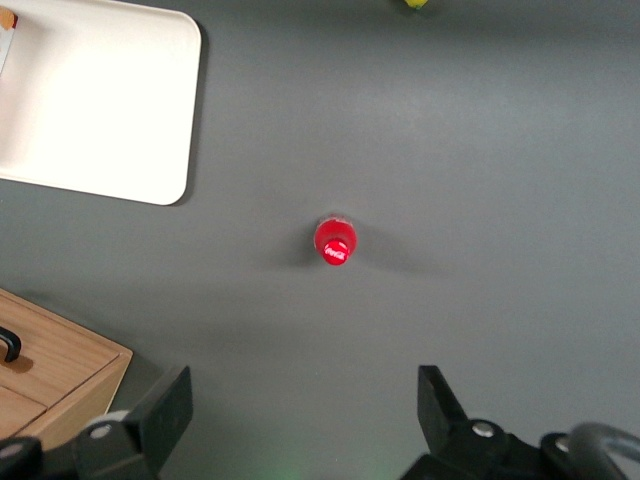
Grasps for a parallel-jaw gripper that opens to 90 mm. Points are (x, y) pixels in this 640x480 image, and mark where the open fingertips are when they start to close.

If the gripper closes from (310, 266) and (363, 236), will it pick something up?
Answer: Yes

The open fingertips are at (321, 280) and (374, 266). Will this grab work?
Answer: No

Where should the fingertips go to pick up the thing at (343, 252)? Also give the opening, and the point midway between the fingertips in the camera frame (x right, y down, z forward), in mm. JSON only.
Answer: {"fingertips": [[301, 240], [365, 248]], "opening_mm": 78, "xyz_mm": [11, 5, 468]}

